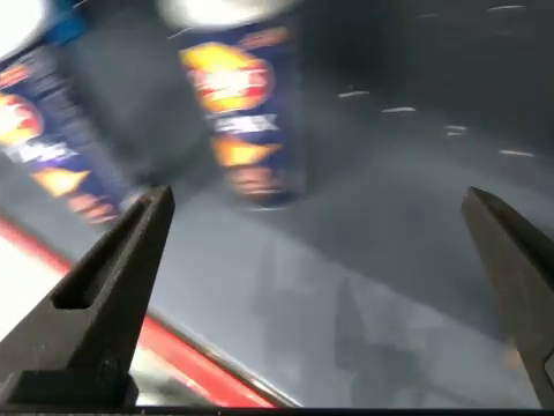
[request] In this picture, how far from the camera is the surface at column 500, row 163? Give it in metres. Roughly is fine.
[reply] About 0.36m.
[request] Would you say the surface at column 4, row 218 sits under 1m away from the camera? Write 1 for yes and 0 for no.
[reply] 1
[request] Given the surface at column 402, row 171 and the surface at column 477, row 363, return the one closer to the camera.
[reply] The surface at column 477, row 363.
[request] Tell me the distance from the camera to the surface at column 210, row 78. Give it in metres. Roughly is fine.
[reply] About 0.23m.
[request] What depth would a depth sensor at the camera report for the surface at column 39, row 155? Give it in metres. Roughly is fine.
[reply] About 0.26m.
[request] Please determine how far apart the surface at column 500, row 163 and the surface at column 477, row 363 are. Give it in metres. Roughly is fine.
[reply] About 0.19m.
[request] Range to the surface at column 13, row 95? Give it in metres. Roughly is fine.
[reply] About 0.22m.
